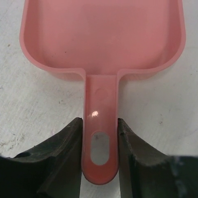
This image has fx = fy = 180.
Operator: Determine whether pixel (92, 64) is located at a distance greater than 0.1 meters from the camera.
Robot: yes
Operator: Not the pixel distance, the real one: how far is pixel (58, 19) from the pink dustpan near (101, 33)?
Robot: 0.045 meters
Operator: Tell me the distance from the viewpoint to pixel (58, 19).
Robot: 0.178 meters
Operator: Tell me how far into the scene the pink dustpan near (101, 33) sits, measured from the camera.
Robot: 0.175 meters
